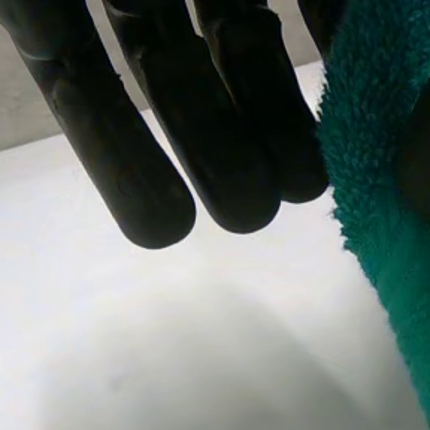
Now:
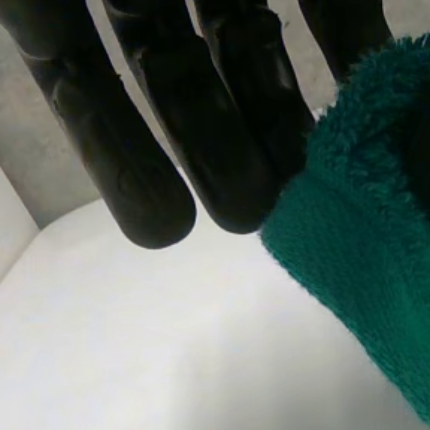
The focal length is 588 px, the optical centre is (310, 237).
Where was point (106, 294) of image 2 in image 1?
out of view
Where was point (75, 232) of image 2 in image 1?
out of view
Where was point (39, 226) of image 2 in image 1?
out of view
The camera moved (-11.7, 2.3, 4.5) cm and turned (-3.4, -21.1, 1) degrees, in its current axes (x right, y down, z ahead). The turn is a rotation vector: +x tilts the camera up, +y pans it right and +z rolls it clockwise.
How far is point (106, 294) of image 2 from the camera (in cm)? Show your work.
In image 1: out of view, so can't triangulate
Depth ≈ 41.1 cm
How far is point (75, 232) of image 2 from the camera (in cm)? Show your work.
In image 1: out of view, so can't triangulate
Depth ≈ 59.8 cm
